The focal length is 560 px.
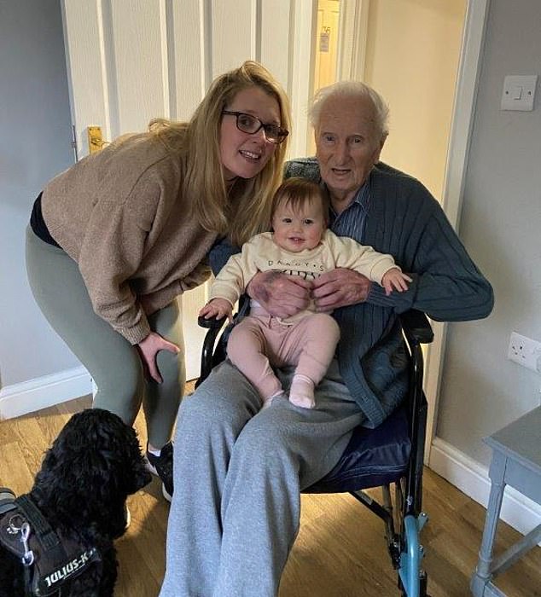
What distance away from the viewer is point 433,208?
4.73 feet

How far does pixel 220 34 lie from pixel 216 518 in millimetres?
1723

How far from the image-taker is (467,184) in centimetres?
165

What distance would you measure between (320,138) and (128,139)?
508mm

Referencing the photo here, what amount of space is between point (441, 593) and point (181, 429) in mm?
869

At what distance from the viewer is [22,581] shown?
109cm

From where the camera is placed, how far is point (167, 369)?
1.69 metres

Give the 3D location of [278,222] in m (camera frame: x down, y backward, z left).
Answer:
(-0.20, -1.45, -0.02)

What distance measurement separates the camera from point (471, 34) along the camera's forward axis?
1548mm

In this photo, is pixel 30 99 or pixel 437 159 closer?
pixel 30 99

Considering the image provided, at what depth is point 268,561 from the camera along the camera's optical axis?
3.50 ft

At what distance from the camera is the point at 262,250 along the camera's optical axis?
1.47 meters

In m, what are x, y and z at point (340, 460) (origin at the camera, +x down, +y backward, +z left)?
(0.35, -1.21, -0.15)

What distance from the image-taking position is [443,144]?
10.5ft

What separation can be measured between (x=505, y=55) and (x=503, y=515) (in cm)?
136

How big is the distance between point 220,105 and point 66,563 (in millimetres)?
1095

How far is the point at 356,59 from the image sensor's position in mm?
2656

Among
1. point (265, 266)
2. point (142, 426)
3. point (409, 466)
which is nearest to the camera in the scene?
point (409, 466)

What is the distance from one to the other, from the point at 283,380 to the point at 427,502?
31.0 inches

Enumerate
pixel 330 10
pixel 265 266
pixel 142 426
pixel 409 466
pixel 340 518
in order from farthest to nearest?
1. pixel 330 10
2. pixel 142 426
3. pixel 340 518
4. pixel 265 266
5. pixel 409 466

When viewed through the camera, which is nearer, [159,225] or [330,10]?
[159,225]

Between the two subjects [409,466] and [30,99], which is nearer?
[409,466]

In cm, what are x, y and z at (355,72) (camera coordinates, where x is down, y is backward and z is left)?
(-109, -267, -41)
